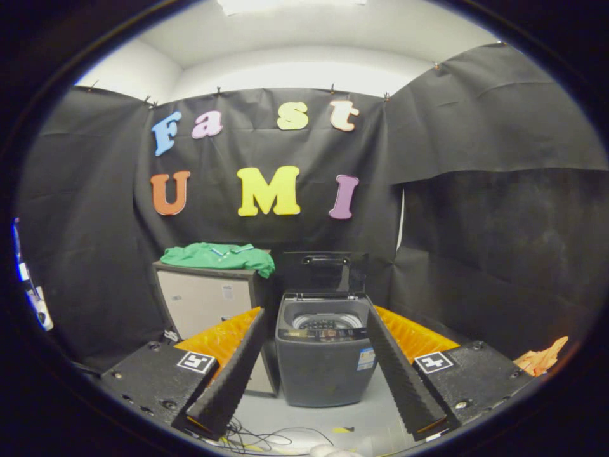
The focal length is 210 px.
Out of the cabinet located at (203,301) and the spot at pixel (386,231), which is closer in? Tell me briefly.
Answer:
The cabinet located at (203,301) sits closer.
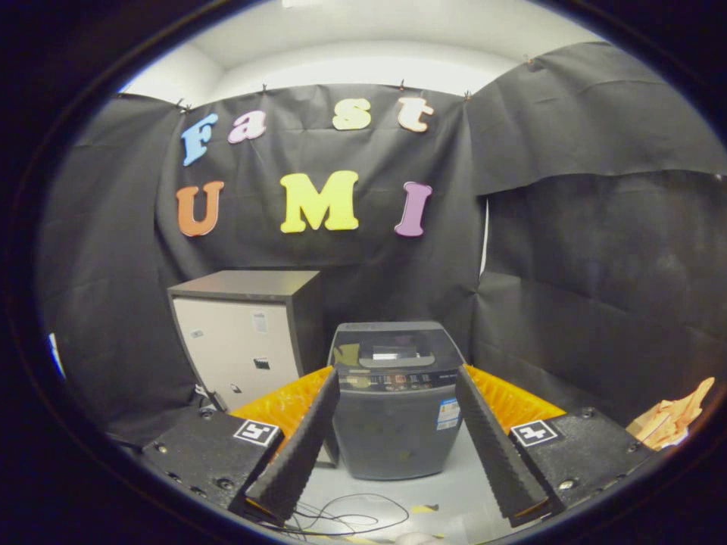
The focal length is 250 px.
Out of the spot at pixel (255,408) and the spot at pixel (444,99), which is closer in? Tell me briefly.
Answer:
The spot at pixel (255,408) sits closer.
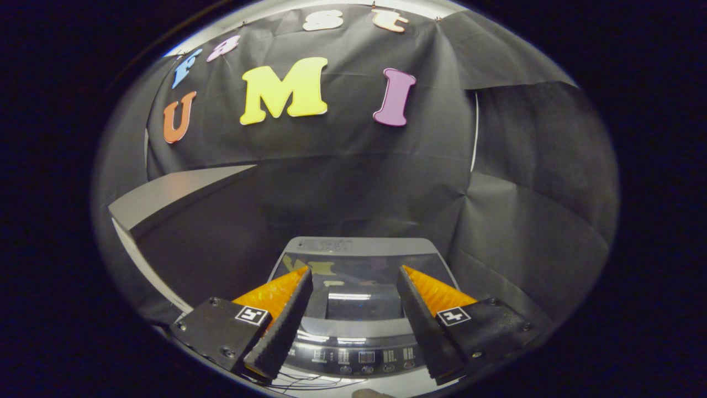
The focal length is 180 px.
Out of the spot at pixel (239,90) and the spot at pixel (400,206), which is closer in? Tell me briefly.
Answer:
The spot at pixel (239,90) sits closer.
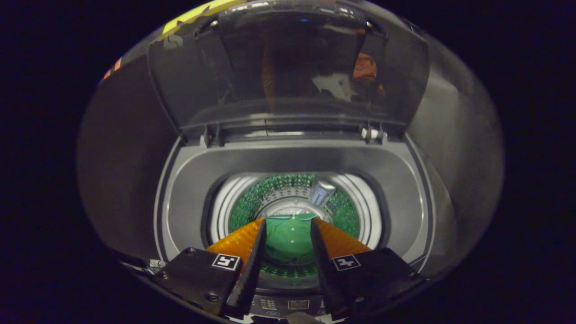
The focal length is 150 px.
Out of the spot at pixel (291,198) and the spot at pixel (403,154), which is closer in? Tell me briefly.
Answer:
The spot at pixel (403,154) sits closer.
